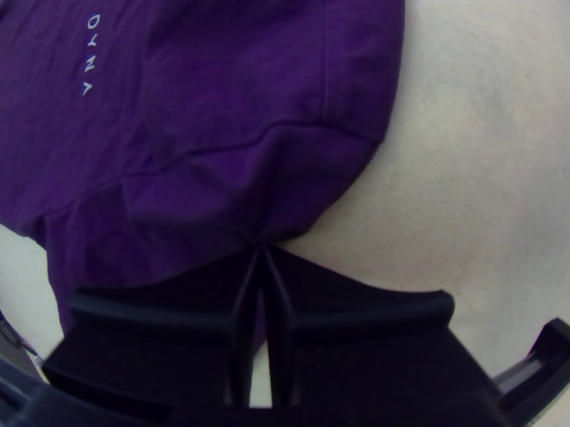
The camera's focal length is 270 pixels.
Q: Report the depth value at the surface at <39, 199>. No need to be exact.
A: 0.14 meters
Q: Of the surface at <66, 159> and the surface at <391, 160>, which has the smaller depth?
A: the surface at <391, 160>
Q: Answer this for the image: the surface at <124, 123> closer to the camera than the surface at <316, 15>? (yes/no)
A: no
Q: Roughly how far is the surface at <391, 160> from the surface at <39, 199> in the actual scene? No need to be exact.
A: 0.22 meters
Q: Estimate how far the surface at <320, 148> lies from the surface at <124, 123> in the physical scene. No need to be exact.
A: 0.10 meters
